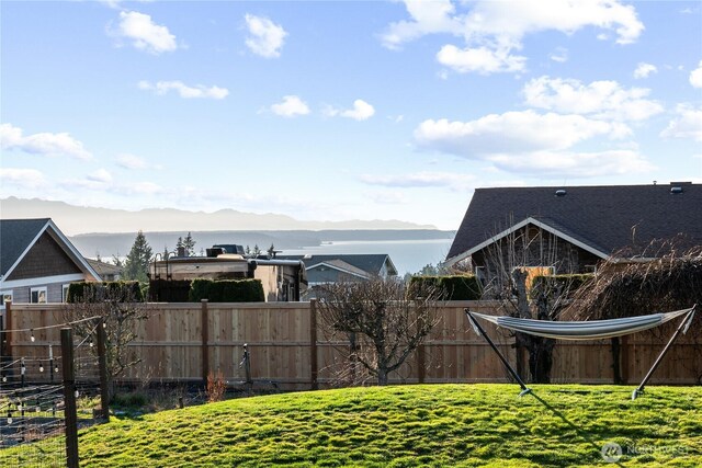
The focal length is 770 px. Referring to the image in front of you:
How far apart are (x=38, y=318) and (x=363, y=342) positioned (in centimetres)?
757

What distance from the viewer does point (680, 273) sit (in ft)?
43.4

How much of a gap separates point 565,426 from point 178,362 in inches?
378

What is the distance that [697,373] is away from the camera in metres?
14.2

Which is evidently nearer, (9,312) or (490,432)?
(490,432)

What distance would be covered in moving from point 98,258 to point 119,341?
47500mm

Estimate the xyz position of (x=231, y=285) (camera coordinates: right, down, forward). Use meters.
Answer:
(-2.50, 1.08, 16.20)

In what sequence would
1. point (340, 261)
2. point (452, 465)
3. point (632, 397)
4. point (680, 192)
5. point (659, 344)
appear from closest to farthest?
point (452, 465)
point (632, 397)
point (659, 344)
point (680, 192)
point (340, 261)

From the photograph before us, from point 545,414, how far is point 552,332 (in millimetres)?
1533

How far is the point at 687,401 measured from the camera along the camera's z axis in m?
8.97

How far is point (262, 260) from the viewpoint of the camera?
22.6 metres

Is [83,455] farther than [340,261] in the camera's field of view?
No

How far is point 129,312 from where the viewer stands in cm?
1452

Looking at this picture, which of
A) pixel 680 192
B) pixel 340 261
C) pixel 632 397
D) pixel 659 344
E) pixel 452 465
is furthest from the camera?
pixel 340 261

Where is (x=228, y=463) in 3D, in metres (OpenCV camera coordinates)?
(-1.23, 2.31, 7.78)

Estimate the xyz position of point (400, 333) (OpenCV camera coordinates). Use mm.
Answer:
(845, 1689, 13078)

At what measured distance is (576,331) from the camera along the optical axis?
9.77 meters

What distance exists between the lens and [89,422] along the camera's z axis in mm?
10938

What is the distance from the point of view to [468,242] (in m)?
23.0

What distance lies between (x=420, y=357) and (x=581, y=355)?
121 inches

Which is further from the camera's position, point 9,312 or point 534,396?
point 9,312

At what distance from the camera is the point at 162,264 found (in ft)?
67.7

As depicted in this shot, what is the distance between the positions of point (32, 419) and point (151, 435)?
4.01 m
